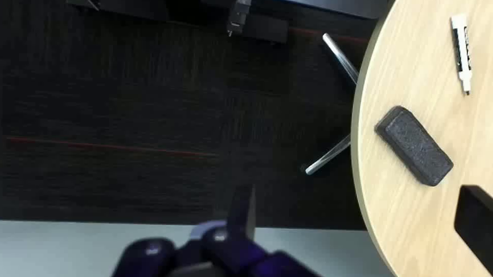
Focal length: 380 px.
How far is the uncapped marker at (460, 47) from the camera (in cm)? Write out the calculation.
Actual span: about 11.6 cm
Opposite edges: (457, 15), (465, 94)
Apparent span = sqrt((465 - 457)^2 + (94 - 15)^2) = 79 px
Distance = focal length * actual span / apparent span = 380 * 11.6 / 79 = 55.8 cm
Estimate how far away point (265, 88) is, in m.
1.20
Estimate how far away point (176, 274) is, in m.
0.11
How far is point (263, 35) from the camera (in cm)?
111.1
